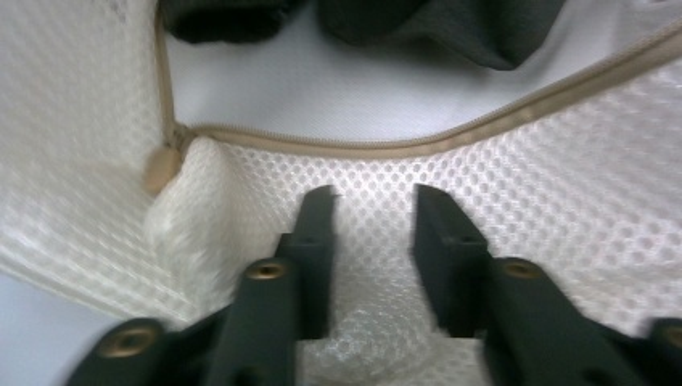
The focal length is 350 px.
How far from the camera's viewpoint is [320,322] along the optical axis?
76 millimetres

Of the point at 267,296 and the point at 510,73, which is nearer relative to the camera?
the point at 267,296

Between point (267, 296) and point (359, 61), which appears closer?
point (267, 296)

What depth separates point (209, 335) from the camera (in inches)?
2.53

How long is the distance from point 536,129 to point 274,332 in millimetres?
102

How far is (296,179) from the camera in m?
0.138

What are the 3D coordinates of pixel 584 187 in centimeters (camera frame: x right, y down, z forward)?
(7.1, -0.2, 10.1)

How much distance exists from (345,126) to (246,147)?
0.043 meters

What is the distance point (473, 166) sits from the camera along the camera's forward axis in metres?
0.122

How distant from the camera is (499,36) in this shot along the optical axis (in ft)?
0.454

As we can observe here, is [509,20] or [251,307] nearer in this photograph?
[251,307]

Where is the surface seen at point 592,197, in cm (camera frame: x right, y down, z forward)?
(7.3, 0.1, 10.0)

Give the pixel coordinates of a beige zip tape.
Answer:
(419, 145)

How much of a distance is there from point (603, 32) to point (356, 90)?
11.1cm

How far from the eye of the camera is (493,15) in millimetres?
135

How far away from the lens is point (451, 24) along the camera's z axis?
0.448ft

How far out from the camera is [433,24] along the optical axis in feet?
0.446

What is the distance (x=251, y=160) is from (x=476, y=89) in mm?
105
